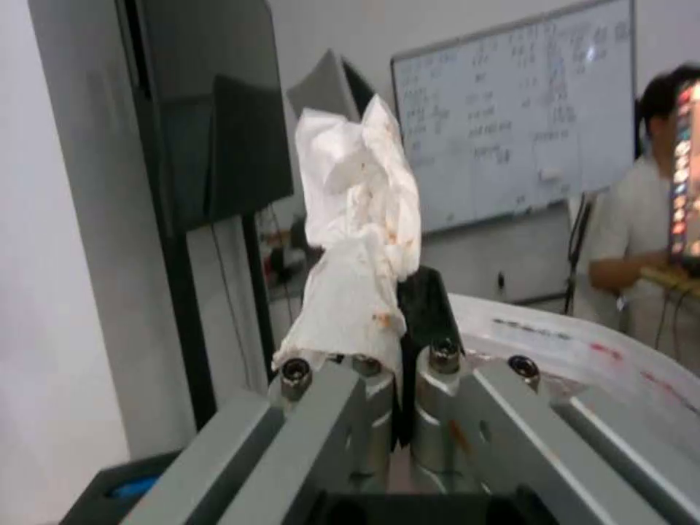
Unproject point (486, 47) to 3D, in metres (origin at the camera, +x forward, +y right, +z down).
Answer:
(2.482, 0.958, -1.139)

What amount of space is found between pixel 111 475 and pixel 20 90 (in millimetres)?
551

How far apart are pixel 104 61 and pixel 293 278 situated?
1365 millimetres

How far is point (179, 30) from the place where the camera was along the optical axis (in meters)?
0.764

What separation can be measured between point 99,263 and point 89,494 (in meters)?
0.310

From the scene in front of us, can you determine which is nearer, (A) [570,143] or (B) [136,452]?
(B) [136,452]

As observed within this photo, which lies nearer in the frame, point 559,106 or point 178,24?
point 178,24

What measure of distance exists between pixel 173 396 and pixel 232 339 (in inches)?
13.72

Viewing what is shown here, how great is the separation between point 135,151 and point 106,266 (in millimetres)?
221

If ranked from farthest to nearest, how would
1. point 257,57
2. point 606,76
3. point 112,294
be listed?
point 606,76
point 257,57
point 112,294

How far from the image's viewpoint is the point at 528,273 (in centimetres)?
289.6

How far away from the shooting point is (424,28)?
254.7 centimetres

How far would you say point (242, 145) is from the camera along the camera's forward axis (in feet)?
3.308

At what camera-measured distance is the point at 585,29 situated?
2.447 m

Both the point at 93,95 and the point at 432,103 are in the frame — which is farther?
the point at 432,103

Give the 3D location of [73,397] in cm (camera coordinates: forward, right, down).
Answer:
(70.2, -55.3, 20.0)

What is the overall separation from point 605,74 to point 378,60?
1.607 metres

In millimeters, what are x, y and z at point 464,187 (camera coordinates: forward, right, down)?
(2619, 844, -418)

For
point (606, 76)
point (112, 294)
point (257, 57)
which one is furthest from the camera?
point (606, 76)

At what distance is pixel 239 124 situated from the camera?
1006mm

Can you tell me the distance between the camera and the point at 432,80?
2535 millimetres

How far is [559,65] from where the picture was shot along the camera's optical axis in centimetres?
248.3

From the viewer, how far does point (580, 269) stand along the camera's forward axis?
5.911 ft
